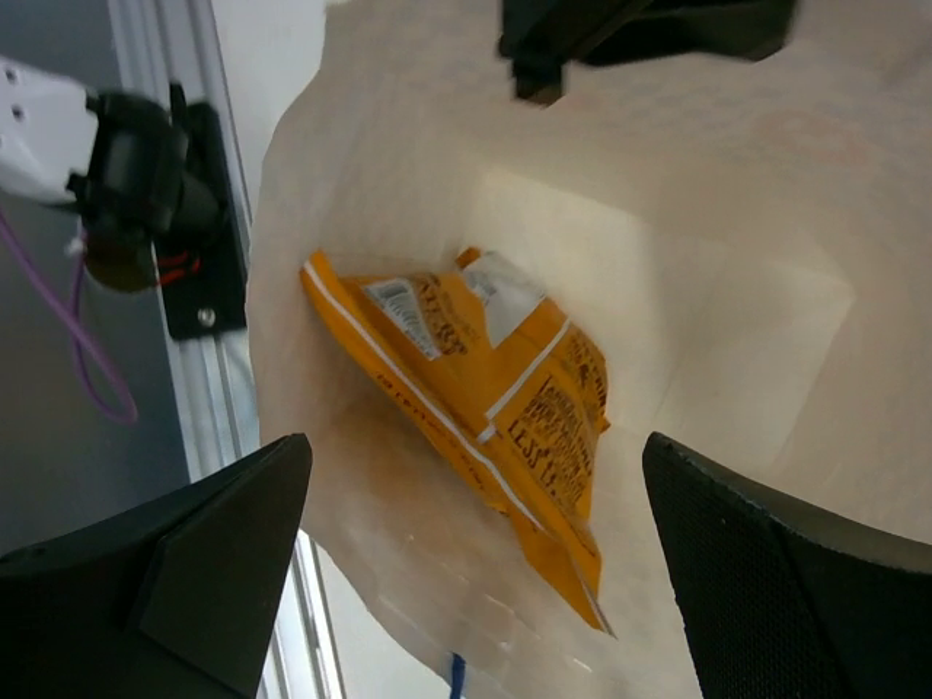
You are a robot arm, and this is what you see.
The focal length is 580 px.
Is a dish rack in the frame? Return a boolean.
False
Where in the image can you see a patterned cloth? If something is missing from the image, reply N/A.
N/A
